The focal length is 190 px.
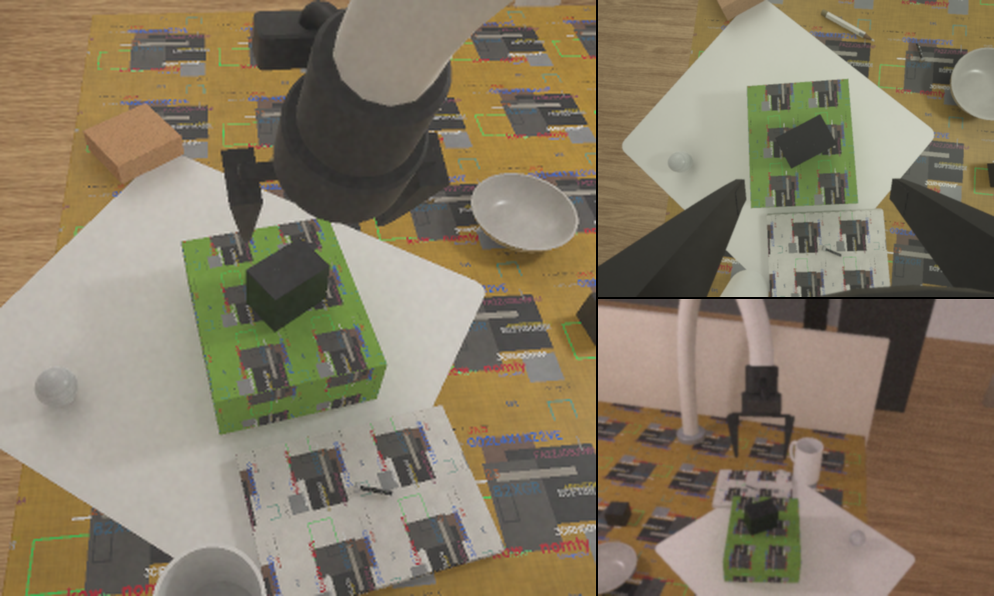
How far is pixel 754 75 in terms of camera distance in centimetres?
36.9

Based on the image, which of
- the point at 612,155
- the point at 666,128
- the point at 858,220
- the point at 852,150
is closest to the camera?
the point at 852,150

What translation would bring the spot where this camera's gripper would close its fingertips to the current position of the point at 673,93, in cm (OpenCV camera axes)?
(-26.2, -13.7, 25.2)

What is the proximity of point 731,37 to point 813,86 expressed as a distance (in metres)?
0.224

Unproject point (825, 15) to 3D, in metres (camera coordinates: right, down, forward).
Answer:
(0.058, -0.262, 0.364)

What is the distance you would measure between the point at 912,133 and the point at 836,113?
0.553 ft

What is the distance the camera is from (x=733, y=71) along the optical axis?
372mm

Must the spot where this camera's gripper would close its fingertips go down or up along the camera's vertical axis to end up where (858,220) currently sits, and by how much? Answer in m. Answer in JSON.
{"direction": "down", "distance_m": 0.101}

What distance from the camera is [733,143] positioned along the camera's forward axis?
0.361 metres

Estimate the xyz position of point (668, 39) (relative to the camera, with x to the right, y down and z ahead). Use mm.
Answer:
(-958, -818, 1394)

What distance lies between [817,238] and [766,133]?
20.4cm

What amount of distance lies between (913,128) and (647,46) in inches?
72.85

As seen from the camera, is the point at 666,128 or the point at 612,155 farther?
the point at 612,155

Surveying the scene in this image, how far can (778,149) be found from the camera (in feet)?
0.932

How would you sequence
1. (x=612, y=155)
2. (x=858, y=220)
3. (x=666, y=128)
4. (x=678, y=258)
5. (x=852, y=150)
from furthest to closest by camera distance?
(x=612, y=155), (x=666, y=128), (x=858, y=220), (x=852, y=150), (x=678, y=258)

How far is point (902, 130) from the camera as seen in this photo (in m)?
0.347

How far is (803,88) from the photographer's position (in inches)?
11.41

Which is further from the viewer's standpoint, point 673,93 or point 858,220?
point 673,93

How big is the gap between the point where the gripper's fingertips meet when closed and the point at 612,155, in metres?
1.817

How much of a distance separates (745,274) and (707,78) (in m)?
0.377

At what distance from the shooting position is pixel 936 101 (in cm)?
34.9

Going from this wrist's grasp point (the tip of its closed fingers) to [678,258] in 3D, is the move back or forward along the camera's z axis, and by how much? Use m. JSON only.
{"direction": "back", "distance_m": 0.068}

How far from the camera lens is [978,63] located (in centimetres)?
33.8

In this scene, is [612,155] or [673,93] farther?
[612,155]

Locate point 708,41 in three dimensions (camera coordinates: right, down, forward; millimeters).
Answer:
(-179, -220, 380)

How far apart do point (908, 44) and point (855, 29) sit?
107mm

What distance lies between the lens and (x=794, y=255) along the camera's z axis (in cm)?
32.8
